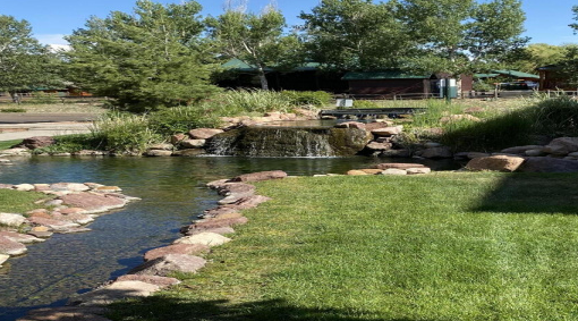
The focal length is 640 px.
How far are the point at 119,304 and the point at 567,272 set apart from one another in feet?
11.7

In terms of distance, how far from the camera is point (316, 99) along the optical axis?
3656 cm

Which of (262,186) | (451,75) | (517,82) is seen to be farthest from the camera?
(517,82)

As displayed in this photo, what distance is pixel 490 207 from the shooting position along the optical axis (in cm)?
784

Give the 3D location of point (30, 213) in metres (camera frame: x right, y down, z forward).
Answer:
(-3.64, 0.76, 9.42)

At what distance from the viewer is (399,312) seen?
4354 millimetres

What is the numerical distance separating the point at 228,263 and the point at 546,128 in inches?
530

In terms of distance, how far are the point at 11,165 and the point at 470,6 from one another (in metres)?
41.2

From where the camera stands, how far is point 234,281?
216 inches

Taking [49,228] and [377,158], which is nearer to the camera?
[49,228]

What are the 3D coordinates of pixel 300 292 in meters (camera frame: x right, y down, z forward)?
(0.10, 1.03, 5.00)

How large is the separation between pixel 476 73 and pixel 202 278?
47.6m

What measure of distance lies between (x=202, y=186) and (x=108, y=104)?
39.0ft

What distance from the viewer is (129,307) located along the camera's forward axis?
500 centimetres

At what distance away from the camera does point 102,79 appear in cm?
2227

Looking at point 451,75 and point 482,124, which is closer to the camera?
point 482,124

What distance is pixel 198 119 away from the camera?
22.4 meters

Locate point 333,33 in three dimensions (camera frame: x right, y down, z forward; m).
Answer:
(3.53, -9.82, 50.31)

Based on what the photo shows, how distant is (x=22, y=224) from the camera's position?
29.1 feet

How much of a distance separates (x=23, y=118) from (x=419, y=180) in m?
30.9

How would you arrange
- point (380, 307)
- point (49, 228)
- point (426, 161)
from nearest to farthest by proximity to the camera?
point (380, 307) → point (49, 228) → point (426, 161)

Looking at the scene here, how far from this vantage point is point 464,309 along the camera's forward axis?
433 centimetres
